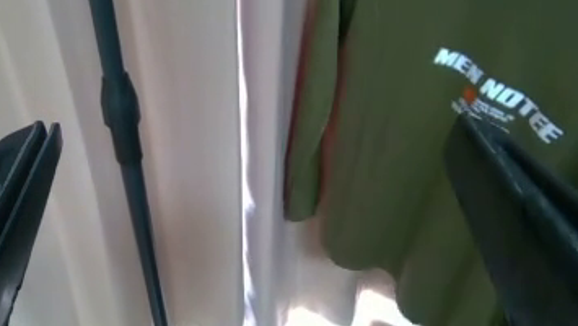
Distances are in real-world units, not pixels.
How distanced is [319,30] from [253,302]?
561mm

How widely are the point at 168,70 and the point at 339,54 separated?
0.21 meters

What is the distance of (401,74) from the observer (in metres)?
0.62

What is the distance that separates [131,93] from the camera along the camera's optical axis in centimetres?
46.0

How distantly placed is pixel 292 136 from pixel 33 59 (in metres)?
0.35

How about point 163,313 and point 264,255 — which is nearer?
point 163,313

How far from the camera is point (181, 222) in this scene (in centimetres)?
84.9

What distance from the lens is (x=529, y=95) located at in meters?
0.54

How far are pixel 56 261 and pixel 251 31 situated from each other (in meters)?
0.51

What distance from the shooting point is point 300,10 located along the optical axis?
25.09 inches

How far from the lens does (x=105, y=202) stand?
761mm

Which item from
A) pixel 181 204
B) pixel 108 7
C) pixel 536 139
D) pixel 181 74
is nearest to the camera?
pixel 108 7

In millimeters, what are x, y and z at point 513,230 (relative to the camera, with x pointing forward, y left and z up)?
(134, -52, -16)

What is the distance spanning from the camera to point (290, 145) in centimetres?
76.9

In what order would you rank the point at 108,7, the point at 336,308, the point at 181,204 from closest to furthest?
the point at 108,7 → the point at 181,204 → the point at 336,308

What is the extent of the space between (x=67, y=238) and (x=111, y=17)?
1.675ft

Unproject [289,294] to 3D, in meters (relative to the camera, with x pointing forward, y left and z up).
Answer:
(1.035, 0.002, -0.251)

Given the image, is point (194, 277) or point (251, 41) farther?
point (194, 277)

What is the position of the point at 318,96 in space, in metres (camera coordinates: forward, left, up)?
(0.694, -0.035, 0.084)

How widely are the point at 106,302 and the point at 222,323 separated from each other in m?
0.23

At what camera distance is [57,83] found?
0.60m

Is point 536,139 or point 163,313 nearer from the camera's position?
point 536,139

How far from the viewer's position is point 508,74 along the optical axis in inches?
21.32
